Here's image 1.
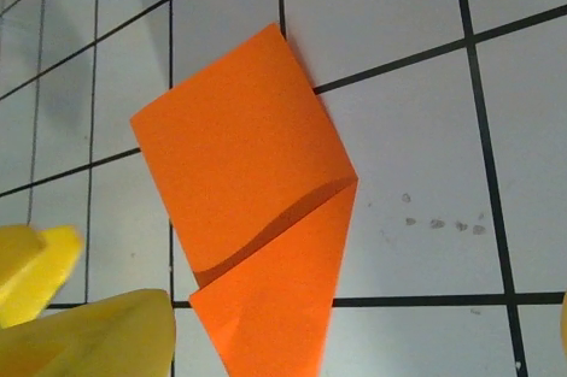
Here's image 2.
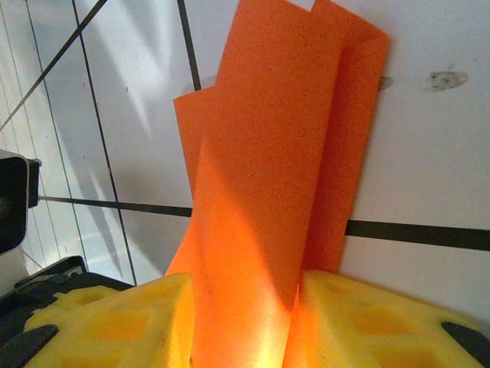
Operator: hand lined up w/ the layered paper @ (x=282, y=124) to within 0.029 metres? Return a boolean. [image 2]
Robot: false
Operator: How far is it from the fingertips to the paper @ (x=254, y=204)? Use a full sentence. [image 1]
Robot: The paper @ (x=254, y=204) is located 0.150 metres from the end effector's fingertips.
